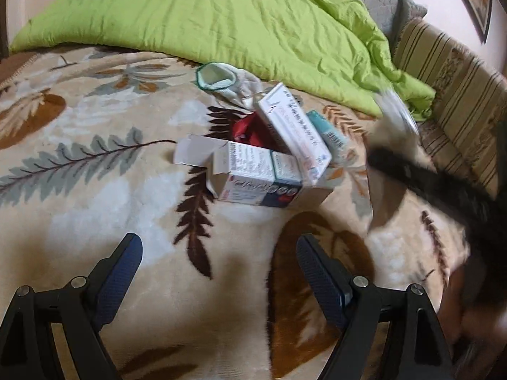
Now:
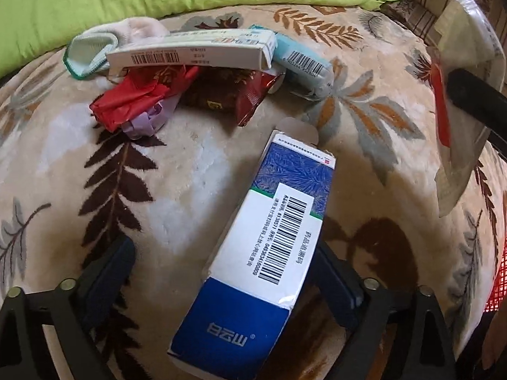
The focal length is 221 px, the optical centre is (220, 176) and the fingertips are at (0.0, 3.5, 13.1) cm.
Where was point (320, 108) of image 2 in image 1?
[333, 171]
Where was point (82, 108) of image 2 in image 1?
[203, 106]
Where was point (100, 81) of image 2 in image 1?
[212, 97]
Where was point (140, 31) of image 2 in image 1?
[249, 82]
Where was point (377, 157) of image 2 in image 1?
[360, 206]
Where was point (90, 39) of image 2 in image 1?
[221, 69]
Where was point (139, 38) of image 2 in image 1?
[246, 86]
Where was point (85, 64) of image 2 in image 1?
[207, 82]
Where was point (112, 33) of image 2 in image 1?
[234, 74]
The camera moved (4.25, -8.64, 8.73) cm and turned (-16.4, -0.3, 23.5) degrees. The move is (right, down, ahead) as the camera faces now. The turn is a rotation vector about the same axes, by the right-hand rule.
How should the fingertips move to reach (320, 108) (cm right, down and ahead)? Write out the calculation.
Same point in image 1: (333, 171)
Lens distortion: significant, but it mostly cancels in the depth
Without the rotation = (333, 171) rotated by (16.4, 0.3, -23.5) degrees = (318, 57)
Parallax in y = 57 - 108 = -51 px
Pixels from centre = 57 - 176 = -119 px
Depth = (focal length · move down - pixels from centre · move ahead) / parallax = (221 · (-8.64) - (-119) · 8.73) / (-51) = (-1909.44 - (-1038.87)) / (-51) = -870.57 / (-51) = 17.1 cm
Right of the camera ≈ 8.7 cm
Down from the camera ≈ -5.9 cm
From the fingertips = (right, down, depth) - fingertips = (8.7, -5.9, 17.1) - (0.0, 3.5, 13.1) = (8.7, -9.4, 4.0) cm
Is that point where the fingertips would close? no
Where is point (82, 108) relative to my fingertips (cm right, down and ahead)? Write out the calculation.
Same point in image 1: (203, 106)
Lens distortion: too large to triangulate
Estimated depth ≈ 14.4 cm
Right of the camera ≈ -10.9 cm
Down from the camera ≈ -5.4 cm
From the fingertips = (right, down, depth) - fingertips = (-10.9, -5.4, 14.4) - (0.0, 3.5, 13.1) = (-10.9, -8.9, 1.3) cm
Is that point where the fingertips would close? no
